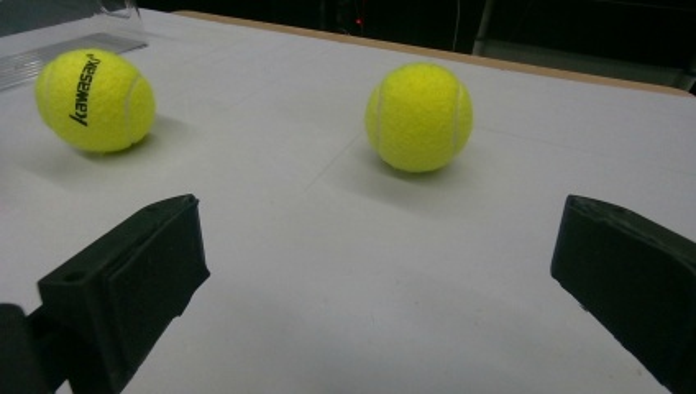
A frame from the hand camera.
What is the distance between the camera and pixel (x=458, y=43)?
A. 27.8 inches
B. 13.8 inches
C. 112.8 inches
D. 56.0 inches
D
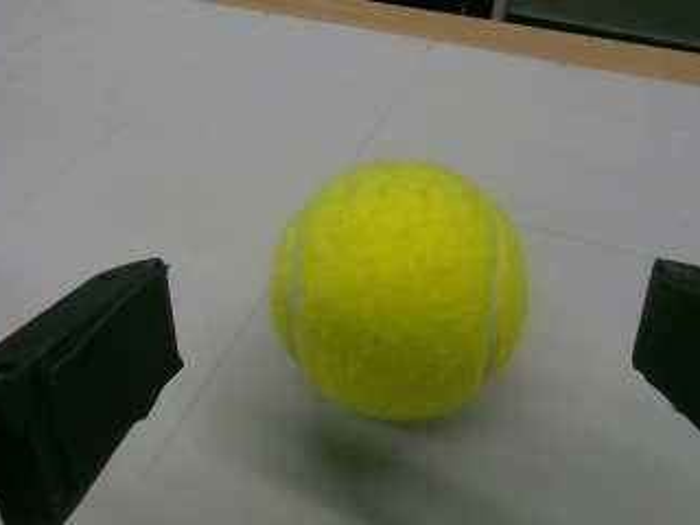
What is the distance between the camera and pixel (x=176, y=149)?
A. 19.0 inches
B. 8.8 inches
B
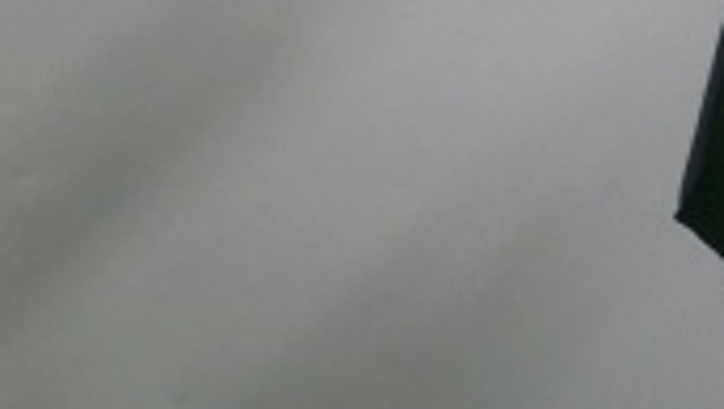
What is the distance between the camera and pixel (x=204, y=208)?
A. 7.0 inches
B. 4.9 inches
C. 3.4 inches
A
